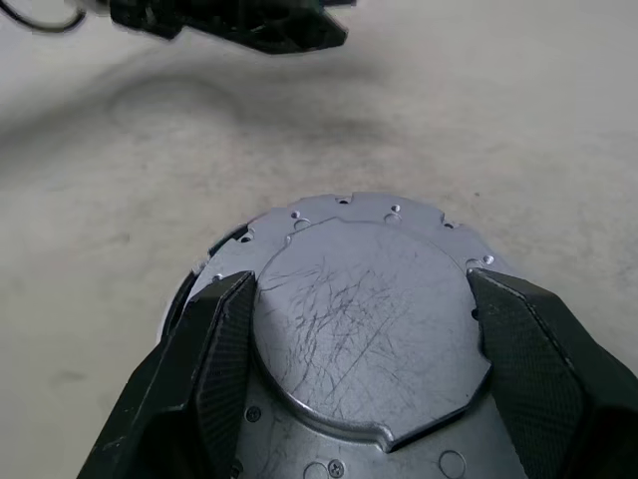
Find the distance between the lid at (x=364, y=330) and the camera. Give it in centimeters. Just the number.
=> 9.4
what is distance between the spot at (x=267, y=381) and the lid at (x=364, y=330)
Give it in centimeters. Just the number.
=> 2.5
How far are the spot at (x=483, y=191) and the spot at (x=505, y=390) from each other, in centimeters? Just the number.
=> 11.6
